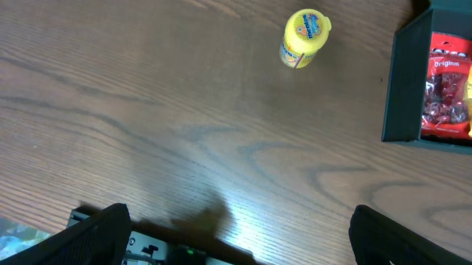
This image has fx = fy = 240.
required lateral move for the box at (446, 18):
Right
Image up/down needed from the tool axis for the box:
Up
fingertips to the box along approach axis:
299 millimeters
